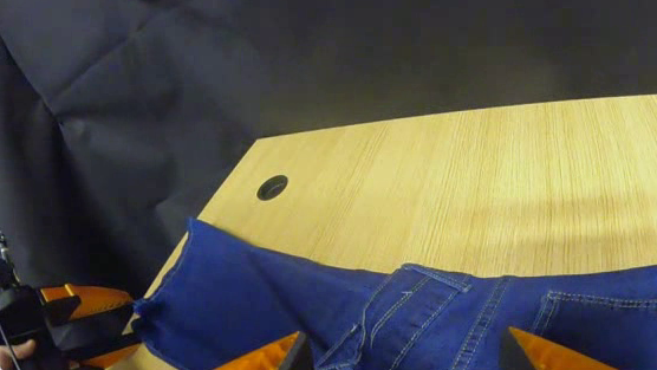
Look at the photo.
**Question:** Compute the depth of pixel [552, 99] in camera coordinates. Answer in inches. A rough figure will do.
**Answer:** It's 16 in away.

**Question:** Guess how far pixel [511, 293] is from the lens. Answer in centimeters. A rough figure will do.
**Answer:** Depth: 24 cm.

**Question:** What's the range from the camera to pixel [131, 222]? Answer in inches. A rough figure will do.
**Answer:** Maybe 32 in.

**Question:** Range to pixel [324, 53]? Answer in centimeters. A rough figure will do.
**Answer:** Around 48 cm.

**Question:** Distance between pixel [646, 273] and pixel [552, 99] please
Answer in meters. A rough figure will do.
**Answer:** Roughly 0.30 m.

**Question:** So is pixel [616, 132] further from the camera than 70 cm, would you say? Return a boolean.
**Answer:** False

